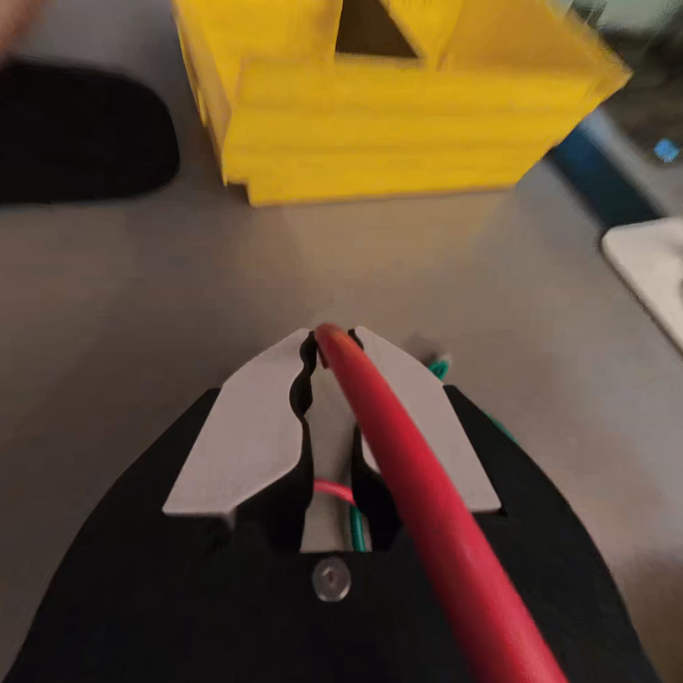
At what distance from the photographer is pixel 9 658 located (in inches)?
4.68

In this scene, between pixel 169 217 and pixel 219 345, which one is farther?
pixel 169 217

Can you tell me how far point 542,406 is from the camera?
229mm

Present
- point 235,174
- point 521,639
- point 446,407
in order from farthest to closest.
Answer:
point 235,174 → point 446,407 → point 521,639

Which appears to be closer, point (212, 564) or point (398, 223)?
point (212, 564)

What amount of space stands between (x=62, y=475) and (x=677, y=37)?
19.208 ft

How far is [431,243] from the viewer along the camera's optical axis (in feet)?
0.91

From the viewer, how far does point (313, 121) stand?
0.20 meters

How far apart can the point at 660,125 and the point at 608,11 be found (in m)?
1.35

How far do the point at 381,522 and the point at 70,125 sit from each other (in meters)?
0.30

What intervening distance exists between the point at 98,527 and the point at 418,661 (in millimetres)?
58

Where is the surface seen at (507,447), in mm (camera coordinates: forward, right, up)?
(77, 39, -25)

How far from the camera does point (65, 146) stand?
0.21 metres

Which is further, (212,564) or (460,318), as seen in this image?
(460,318)

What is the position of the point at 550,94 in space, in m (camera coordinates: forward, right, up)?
(0.235, 0.146, 0.171)

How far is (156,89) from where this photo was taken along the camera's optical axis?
11.08 inches

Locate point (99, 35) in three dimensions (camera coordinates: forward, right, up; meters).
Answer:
(0.295, -0.214, 0.270)

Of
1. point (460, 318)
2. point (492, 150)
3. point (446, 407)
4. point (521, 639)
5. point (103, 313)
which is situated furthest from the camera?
point (492, 150)

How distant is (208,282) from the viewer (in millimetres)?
211

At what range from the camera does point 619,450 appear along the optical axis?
228 mm

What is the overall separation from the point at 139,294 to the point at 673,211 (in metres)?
0.57

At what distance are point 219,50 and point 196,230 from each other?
0.20 metres

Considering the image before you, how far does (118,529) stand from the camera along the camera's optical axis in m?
0.06
